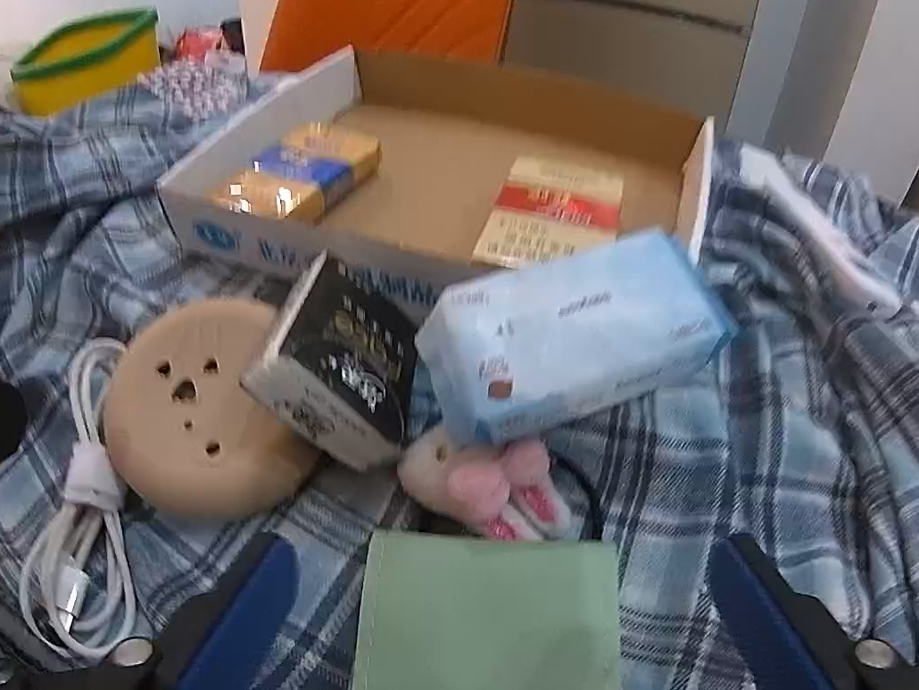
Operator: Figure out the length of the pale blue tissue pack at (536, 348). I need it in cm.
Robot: ~8.2 cm
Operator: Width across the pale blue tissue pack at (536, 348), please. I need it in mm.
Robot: ~44 mm
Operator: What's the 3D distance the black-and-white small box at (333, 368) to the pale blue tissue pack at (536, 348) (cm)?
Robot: ~5.6 cm
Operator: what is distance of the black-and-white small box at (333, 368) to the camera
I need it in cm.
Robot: ~14.6 cm
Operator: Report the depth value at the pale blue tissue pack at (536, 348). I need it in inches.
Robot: ~5.6 in
